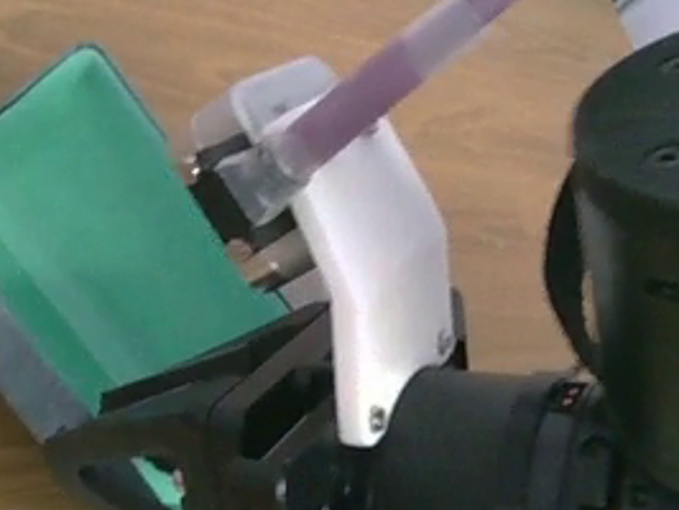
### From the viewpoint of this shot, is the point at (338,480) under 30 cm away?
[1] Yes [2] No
[1]

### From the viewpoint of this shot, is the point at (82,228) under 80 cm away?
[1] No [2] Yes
[2]

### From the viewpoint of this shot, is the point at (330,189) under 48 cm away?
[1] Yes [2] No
[1]

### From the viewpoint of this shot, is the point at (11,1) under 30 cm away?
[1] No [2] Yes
[1]

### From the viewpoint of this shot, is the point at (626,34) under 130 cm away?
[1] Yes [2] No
[1]

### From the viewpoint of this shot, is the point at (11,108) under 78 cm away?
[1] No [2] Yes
[2]

